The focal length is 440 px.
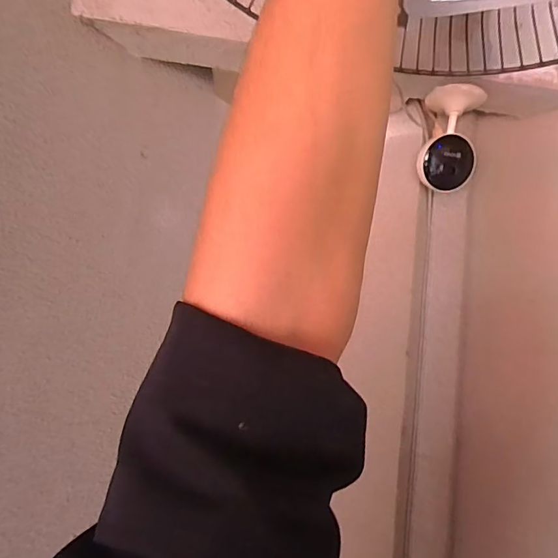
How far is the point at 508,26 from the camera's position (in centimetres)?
40.0

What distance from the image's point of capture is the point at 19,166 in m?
0.379

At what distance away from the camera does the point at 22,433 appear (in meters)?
0.386

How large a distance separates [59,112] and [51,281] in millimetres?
155

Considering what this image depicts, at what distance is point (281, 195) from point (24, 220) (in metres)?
0.316

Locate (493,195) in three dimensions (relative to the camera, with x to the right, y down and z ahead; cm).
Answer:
(25.4, -9.9, 52.6)

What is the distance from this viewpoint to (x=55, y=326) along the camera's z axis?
41.5 centimetres

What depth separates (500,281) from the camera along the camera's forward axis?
51.6cm

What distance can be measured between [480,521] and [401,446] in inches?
4.83

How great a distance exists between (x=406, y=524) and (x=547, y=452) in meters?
0.184

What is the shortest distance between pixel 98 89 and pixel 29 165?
0.107 m

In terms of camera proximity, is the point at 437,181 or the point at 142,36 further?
the point at 437,181

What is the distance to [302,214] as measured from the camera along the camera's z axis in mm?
167

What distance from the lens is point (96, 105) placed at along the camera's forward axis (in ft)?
1.418

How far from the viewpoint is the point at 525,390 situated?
0.506 meters

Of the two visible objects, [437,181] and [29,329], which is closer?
[29,329]

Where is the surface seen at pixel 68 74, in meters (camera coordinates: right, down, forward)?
(-0.196, -0.189, 0.411)

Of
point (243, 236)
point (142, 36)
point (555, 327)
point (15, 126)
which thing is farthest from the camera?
point (555, 327)

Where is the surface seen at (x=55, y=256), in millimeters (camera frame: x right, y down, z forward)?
(-206, -21, 410)

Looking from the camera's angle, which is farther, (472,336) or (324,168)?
(472,336)

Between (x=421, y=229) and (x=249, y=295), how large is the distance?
42.7 cm

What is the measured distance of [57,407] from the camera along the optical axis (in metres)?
0.366

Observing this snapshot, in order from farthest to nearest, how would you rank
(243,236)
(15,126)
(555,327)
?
(555,327)
(15,126)
(243,236)
